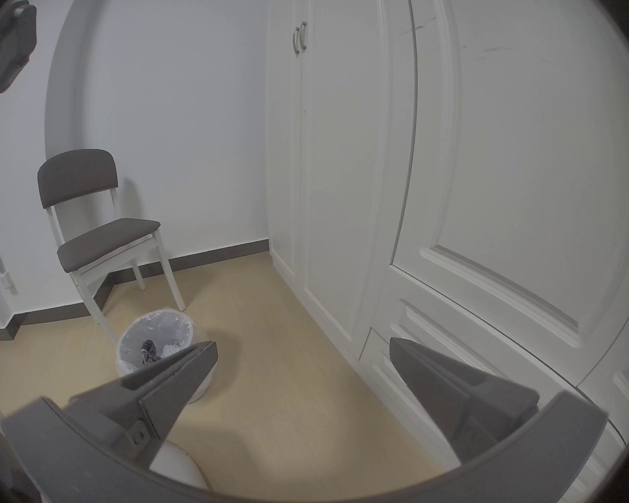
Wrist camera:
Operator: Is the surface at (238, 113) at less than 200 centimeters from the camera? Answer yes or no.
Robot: yes
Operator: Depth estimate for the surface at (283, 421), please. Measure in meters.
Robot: 0.429
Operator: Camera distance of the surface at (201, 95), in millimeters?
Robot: 716
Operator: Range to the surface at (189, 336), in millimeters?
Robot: 398
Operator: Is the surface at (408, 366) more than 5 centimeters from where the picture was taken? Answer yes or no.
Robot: yes
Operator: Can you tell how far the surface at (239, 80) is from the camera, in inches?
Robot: 30.3
